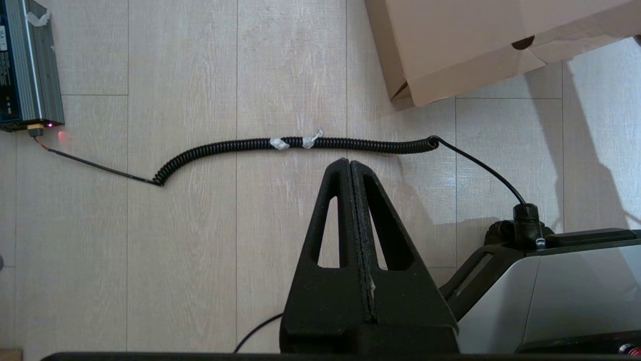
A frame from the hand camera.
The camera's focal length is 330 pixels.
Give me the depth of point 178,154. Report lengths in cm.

58.2 cm.

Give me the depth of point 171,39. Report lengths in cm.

59.3 cm.

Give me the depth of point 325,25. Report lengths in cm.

59.5 cm.

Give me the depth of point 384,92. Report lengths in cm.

59.6 cm.

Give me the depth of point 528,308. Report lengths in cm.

35.6 cm.

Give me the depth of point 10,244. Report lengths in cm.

59.6 cm.

